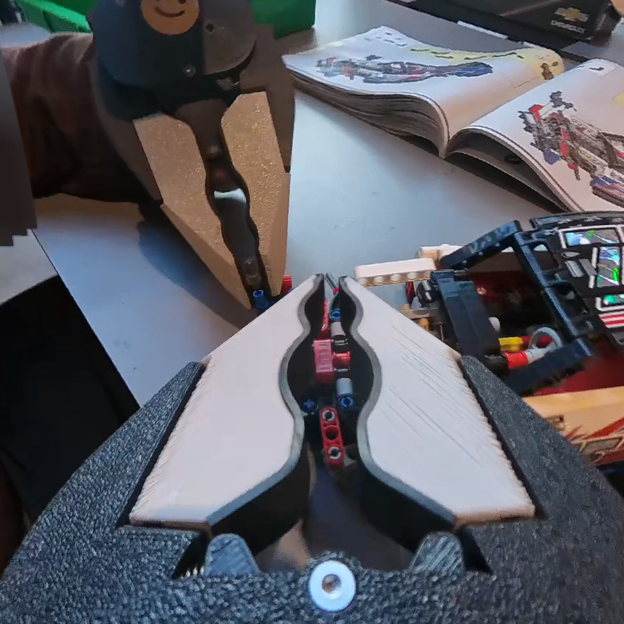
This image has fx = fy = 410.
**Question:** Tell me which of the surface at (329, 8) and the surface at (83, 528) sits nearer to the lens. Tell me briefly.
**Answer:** The surface at (83, 528) is closer.

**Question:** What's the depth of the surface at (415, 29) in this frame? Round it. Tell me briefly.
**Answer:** I'd estimate 0.56 m.

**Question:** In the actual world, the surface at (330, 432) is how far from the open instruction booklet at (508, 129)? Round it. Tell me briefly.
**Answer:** 0.27 m

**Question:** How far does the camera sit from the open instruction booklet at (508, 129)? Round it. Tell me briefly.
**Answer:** It's about 0.30 m away.

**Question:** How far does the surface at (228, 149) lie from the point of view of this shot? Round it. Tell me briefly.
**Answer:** About 0.20 m.

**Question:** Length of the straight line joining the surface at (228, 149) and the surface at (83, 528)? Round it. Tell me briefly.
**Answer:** About 0.18 m, straight-line.

